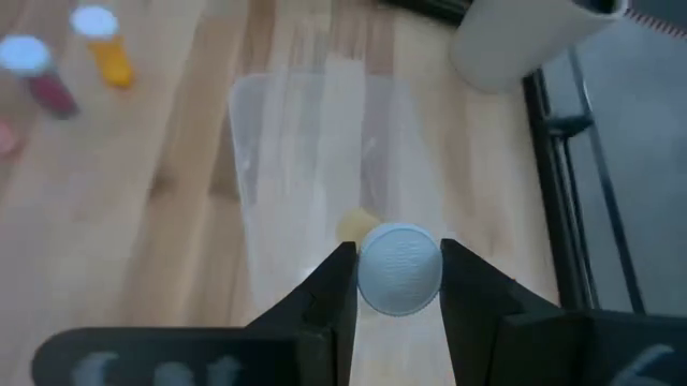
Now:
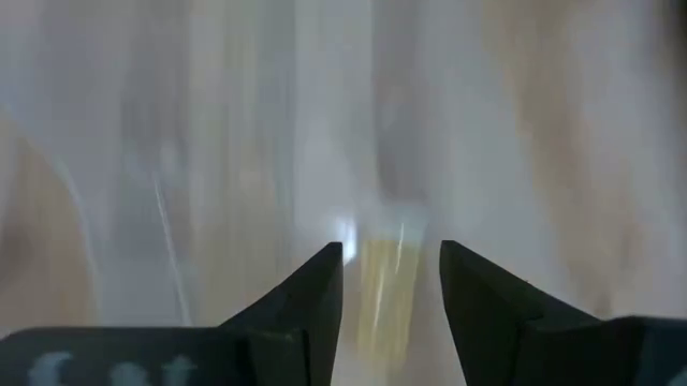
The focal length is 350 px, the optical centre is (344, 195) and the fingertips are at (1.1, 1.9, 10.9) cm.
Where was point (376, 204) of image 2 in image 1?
[358, 203]
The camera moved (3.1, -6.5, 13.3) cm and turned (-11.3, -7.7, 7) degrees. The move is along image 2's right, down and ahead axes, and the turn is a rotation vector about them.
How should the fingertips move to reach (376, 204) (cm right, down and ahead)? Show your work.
In image 1: (358, 203)
Lens distortion: small
Without the rotation = (358, 203) rotated by (11.3, 7.7, -7) degrees = (403, 128)
Disparity in y = 128 - 204 = -76 px
Pixels from centre = 128 - 195 = -67 px
Depth = (focal length * move down - pixels from centre * move ahead) / disparity = (350 * (-6.5) - (-67) * 13.3) / (-76) = (-2275 - (-891.1)) / (-76) = -1383.9 / (-76) = 18.2 cm
Right of the camera = (x - centre x) * depth / focal length = (376 - 344) * 18.2 / 350 = 1.7 cm
Down from the camera = (y - centre y) * depth / focal length = (204 - 195) * 18.2 / 350 = 0.5 cm
From the fingertips = (right, down, depth) - fingertips = (1.7, 0.5, 18.2) - (1.1, 1.9, 10.9) = (0.6, -1.4, 7.3) cm
Between the fingers? no
